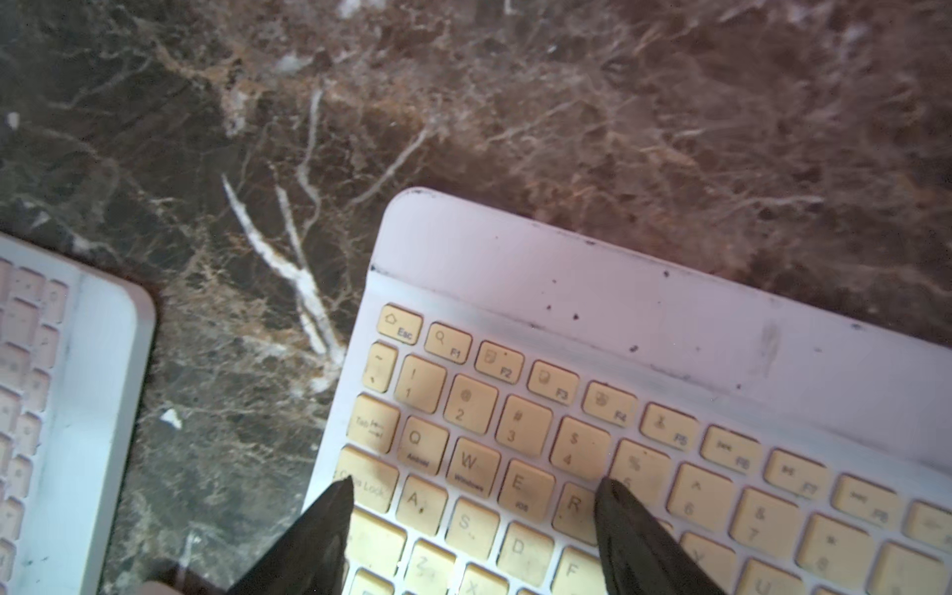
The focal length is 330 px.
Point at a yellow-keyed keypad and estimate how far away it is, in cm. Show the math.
Location: (583, 443)
Edges: (555, 439), (606, 459)
Apparent size = √((606 - 555)² + (459 - 439)²) = 55 px
Physical size ≈ 1.5 cm
Depth = focal length × physical size / apparent size = 330 × 1.5 / 55 = 9.0 cm
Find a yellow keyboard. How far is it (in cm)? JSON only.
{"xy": [487, 435], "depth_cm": 9.7}
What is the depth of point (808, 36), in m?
0.09
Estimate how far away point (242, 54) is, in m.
0.12
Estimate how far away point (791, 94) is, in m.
0.09
